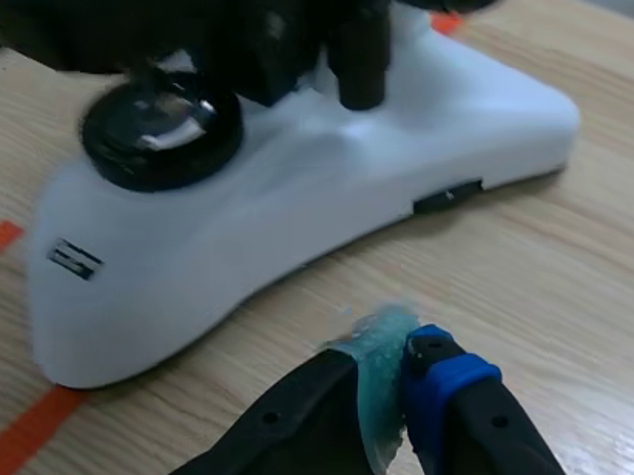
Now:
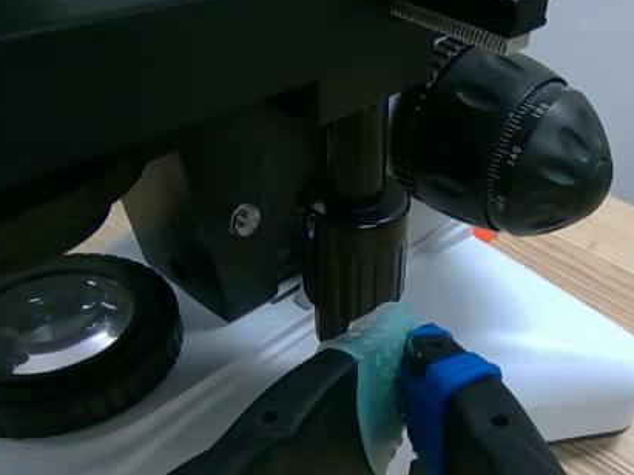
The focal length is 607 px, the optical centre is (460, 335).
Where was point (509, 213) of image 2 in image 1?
out of view
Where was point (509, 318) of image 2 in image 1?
[468, 89]
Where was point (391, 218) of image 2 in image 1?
[382, 4]
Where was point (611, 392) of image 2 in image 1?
[549, 136]
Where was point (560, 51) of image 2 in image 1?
out of view
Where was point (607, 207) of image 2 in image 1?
out of view
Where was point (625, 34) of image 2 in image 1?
out of view
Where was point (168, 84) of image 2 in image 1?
out of view
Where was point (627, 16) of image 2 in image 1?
out of view
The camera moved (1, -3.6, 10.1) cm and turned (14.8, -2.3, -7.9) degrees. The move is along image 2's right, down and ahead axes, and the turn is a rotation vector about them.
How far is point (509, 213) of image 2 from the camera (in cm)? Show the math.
Match in image 1: out of view, so can't triangulate
Estimated depth ≈ 17.6 cm
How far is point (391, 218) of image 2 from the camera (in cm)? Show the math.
Match in image 1: (382, 4)
Lens distortion: small
With the camera's turn undone = (382, 4) rotated by (-14.8, 2.3, 7.9) degrees = (444, 181)
Shift in x = 444 - 391 = 53 px
Pixels from centre = 444 - 460 = -16 px
Depth = (focal length × move right - pixels from centre × move ahead) / shift = (607 × 1 - (-16) × 10.1) / 53 = (607 - (-161.6)) / 53 = 768.6 / 53 = 14.5 cm
